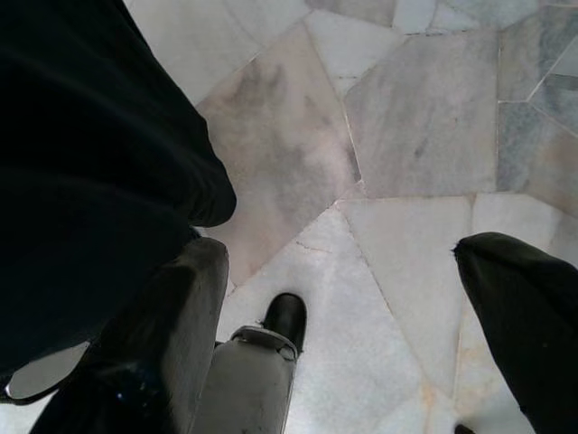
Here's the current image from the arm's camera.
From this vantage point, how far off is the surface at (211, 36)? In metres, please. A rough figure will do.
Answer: 0.66 metres
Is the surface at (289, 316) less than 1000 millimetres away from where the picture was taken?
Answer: yes
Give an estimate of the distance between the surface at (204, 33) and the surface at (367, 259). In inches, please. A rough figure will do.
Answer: 20 inches
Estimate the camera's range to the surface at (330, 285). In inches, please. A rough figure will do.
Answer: 25 inches
